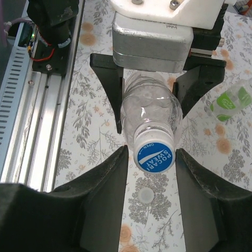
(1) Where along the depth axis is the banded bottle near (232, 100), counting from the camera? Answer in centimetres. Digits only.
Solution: 45.1
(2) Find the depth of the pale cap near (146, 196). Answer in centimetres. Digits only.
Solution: 41.5
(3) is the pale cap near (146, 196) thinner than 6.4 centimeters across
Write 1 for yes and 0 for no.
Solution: 1
